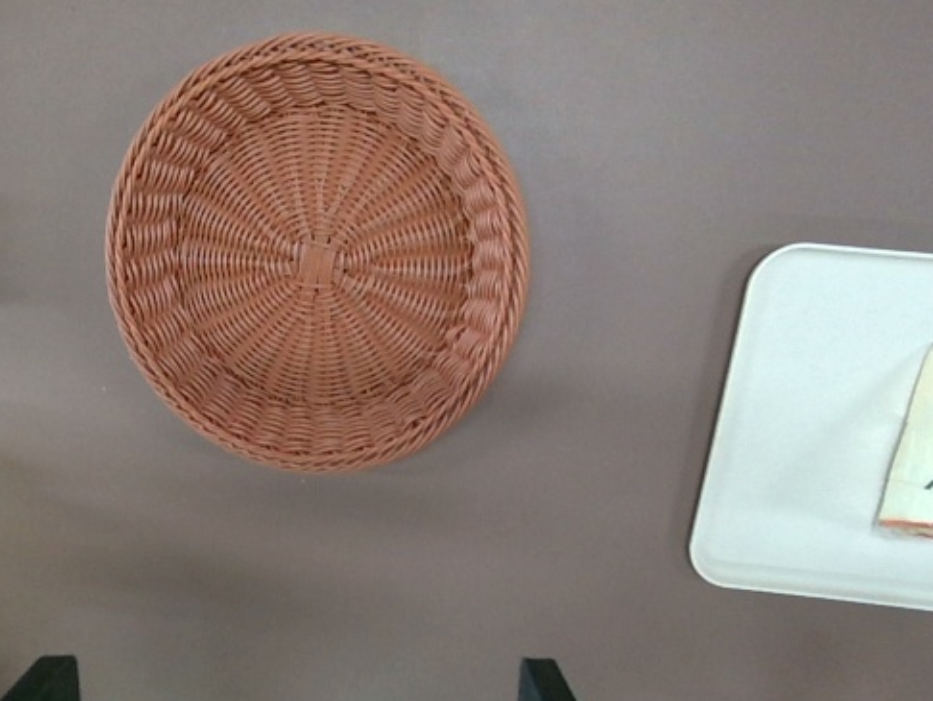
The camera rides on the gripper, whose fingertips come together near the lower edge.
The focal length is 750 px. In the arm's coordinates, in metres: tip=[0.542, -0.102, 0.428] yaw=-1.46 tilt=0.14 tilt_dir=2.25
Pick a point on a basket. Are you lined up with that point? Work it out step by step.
Basket: at (317, 248)
Spot straight below the gripper: (405, 368)
Error right in the picture ≈ -0.065 m
Error up in the picture ≈ 0.089 m
Picture right, in the arm's axes = (cos(yaw), sin(yaw)) = (cos(-1.46), sin(-1.46)) = (0.111, -0.994)
Picture up, in the arm's axes = (-sin(yaw), cos(yaw)) = (0.994, 0.111)
Move = error right × picture right + error up × picture up = -0.065 × (0.111, -0.994) + 0.089 × (0.994, 0.111) = (0.081, 0.074) m
Goal = tip + move = (0.542, -0.102) + (0.081, 0.074) = (0.623, -0.028) m
Length of the move = √(0.081² + 0.074²) = 0.110 m
Lined up (within 0.02 m)? 0.110 ≥ 0.02, so no
